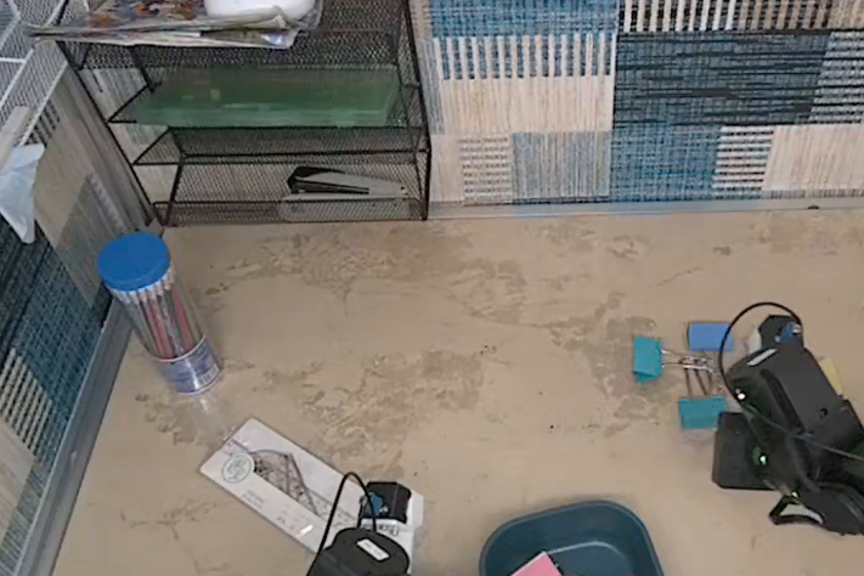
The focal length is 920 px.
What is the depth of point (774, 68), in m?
1.11
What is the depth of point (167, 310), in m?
0.95
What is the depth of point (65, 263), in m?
1.08
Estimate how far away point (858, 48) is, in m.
1.09
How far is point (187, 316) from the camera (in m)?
0.98
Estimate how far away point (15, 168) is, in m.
0.80
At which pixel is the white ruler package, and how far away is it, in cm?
(297, 486), 97.5 cm
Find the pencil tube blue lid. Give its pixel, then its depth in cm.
(135, 270), 90.8 cm
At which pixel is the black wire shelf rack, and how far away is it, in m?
(259, 85), 1.086 m
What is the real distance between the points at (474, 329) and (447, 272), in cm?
9.9
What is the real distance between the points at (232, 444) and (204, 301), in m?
0.23
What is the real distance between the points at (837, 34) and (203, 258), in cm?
83.4
